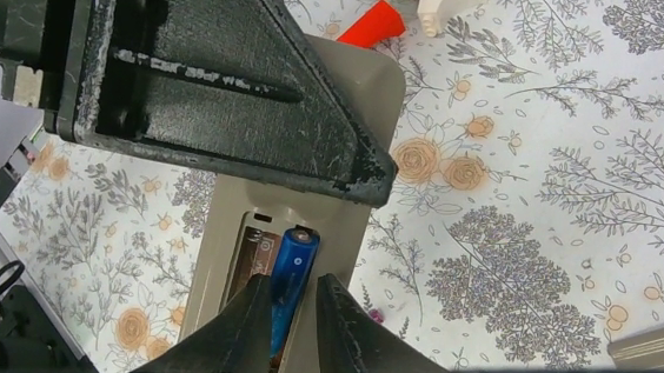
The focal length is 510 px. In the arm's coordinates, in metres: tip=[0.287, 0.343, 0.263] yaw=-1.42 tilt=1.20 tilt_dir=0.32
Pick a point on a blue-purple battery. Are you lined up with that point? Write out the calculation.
Blue-purple battery: pixel (299, 245)
Going straight down, the gripper lands at: (292, 284)
Error right in the picture ~ 0.005 m
Error up in the picture ~ 0.010 m
Picture right, in the arm's axes = (cos(yaw), sin(yaw)) = (cos(-1.42), sin(-1.42)) = (0.150, -0.989)
Picture up, in the arm's axes = (-sin(yaw), cos(yaw)) = (0.989, 0.150)
Move = error right * picture right + error up * picture up = 0.005 * (0.150, -0.989) + 0.010 * (0.989, 0.150) = (0.011, -0.003) m
Target = tip + move = (0.287, 0.343) + (0.011, -0.003) = (0.298, 0.340) m
Distance to move = sqrt(0.011**2 + (-0.003)**2) = 0.011 m
Lined up (within 0.02 m)? 0.011 < 0.02, so yes
